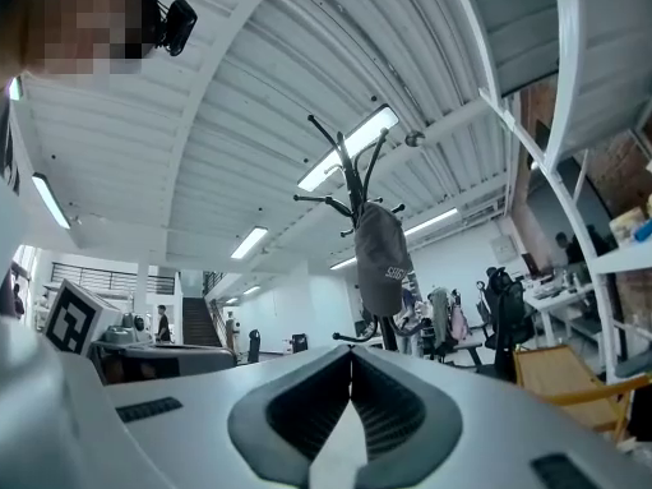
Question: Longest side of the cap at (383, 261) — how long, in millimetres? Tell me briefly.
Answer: The longest measurement of the cap at (383, 261) is around 265 mm.

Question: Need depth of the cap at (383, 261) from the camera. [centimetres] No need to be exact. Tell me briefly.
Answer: Measured from the camera, the cap at (383, 261) is 41 cm away.

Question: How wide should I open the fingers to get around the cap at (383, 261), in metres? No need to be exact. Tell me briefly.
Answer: The cap at (383, 261) is approximately 0.11 m in width.

